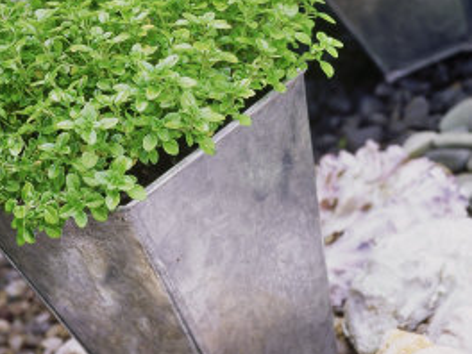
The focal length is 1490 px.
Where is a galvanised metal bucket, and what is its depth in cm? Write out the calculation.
Location: (204, 270)
Edge pixels: (72, 331), (315, 217)
Size in the image = sqrt((315 - 72)^2 + (331 - 217)^2) = 268 px
Real size: about 14.4 cm
Distance from the camera = focal length * real size / size in the image = 1490 * 14.4 / 268 = 80.1 cm
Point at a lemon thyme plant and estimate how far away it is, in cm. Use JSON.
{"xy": [108, 77], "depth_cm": 76.8}
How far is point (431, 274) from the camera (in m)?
0.893
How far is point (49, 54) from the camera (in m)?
0.757
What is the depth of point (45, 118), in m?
0.764
